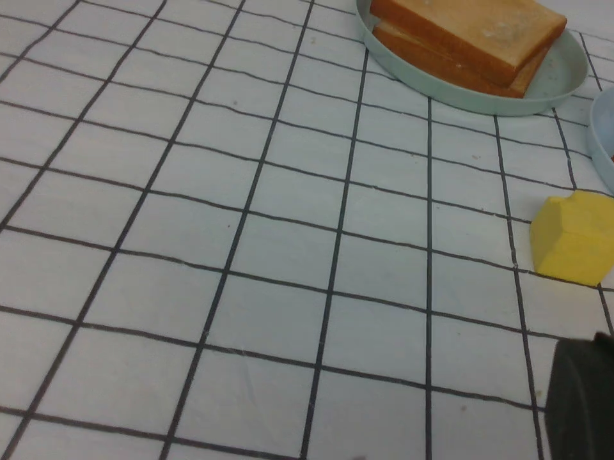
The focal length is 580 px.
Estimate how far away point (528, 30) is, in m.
0.43
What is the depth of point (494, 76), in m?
0.41
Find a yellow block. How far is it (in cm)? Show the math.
Location: (577, 237)
Edge pixels: (568, 281), (589, 192)
Apparent size = √((589 - 568)² + (281 - 192)²) = 91 px
Physical size ≈ 5.1 cm
Depth = focal length × physical size / apparent size = 580 × 5.1 / 91 = 32.5 cm
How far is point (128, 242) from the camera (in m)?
0.27
